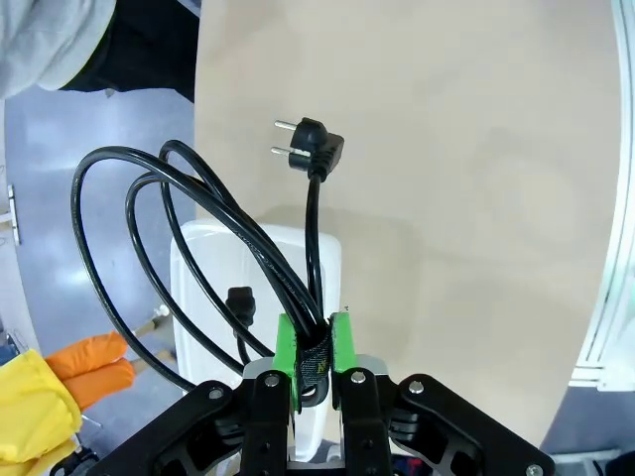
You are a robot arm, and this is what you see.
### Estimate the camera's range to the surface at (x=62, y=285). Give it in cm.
Approx. 212.6 cm.

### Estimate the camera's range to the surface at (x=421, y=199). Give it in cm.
Approx. 42.9 cm.

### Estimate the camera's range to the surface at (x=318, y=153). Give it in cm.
Approx. 21.4 cm.

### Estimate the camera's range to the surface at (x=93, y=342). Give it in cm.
Approx. 143.1 cm.

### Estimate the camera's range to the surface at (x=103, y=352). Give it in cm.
Approx. 144.1 cm.

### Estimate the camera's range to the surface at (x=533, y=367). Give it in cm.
Approx. 43.0 cm.

